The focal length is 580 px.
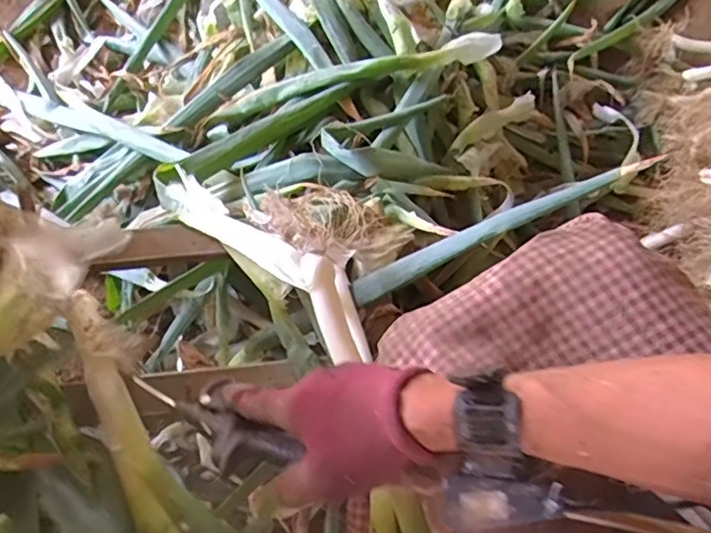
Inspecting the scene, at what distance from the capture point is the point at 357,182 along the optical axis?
2.392ft

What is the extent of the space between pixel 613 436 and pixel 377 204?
15.48 inches

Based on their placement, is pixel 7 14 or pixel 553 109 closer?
pixel 553 109

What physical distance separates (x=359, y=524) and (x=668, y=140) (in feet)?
2.954

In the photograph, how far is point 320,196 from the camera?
658 mm

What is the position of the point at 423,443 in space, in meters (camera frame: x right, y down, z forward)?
(0.040, 0.104, 0.340)

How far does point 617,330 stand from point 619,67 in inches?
38.60

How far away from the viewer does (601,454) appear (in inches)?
12.13

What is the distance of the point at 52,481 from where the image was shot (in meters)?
0.464

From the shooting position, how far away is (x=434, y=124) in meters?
0.878

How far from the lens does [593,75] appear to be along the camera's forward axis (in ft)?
3.868

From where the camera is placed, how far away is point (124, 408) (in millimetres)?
508

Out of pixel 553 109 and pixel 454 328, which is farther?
pixel 553 109

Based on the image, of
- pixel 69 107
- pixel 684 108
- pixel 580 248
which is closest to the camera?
pixel 580 248

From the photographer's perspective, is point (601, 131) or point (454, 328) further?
point (601, 131)

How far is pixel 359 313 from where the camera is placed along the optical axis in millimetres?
591

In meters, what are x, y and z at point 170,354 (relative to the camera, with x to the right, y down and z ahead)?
(-0.268, 0.127, 0.836)

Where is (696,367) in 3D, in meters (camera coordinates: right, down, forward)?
(0.174, 0.051, 0.295)

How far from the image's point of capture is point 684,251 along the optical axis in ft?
3.058

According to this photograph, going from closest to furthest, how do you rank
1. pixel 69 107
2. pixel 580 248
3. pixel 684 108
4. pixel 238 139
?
pixel 580 248 < pixel 238 139 < pixel 69 107 < pixel 684 108

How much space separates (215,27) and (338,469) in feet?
3.162

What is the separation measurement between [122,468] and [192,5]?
99.4 centimetres

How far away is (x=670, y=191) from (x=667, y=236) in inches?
3.09
